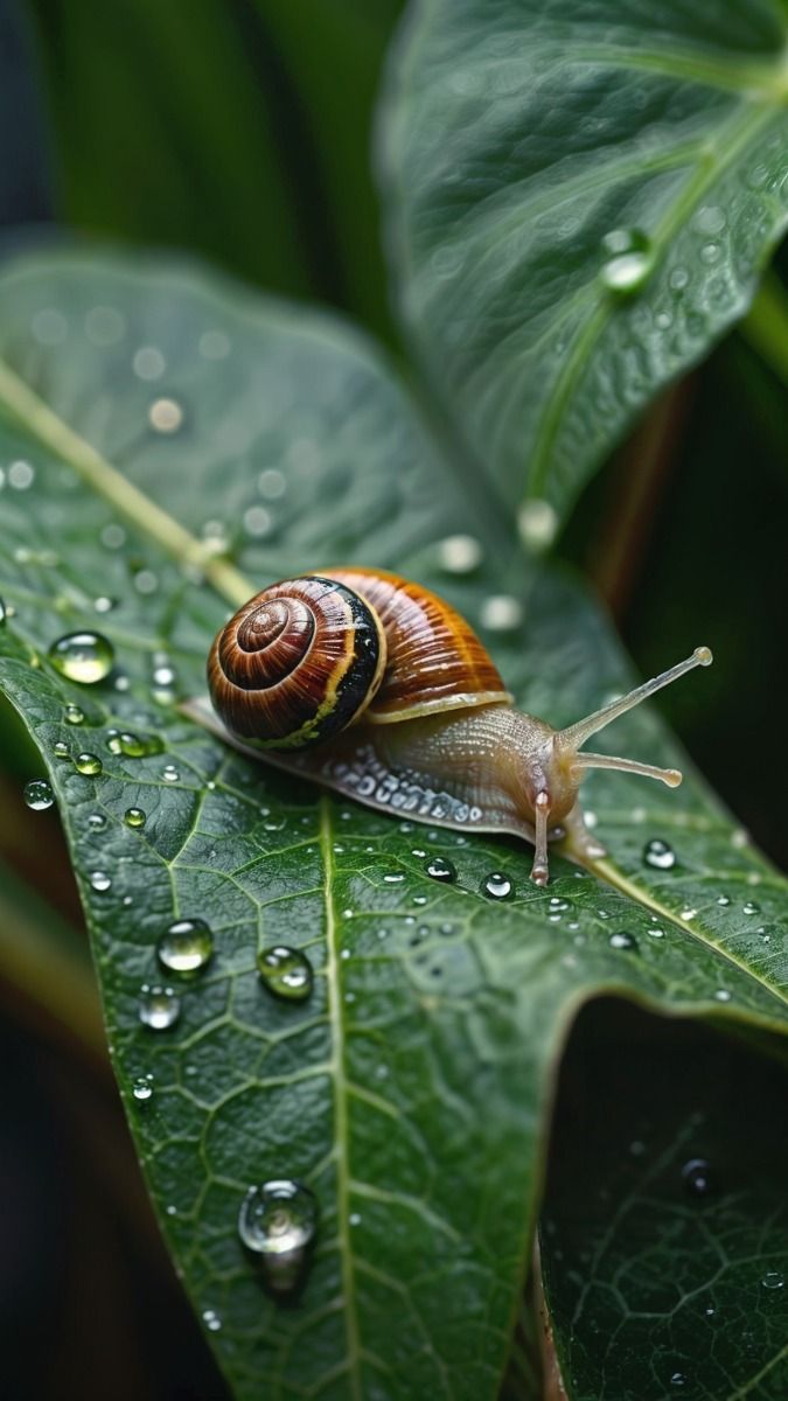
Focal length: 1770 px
What is the maximum extent of the snail shell located at <346, 659>? 0.020 metres
Pick the farther one: the brown striped shell located at <423, 650> or the small water bead located at <278, 1227>. the brown striped shell
depth of the snail located at <406, 710> 0.133 metres
How far is the small water bead located at <278, 1227> to the snail shell located at <346, 659>? 0.043 metres
what's the real distance the brown striped shell located at <423, 650> to the snail located at <406, 710> 0.005 metres
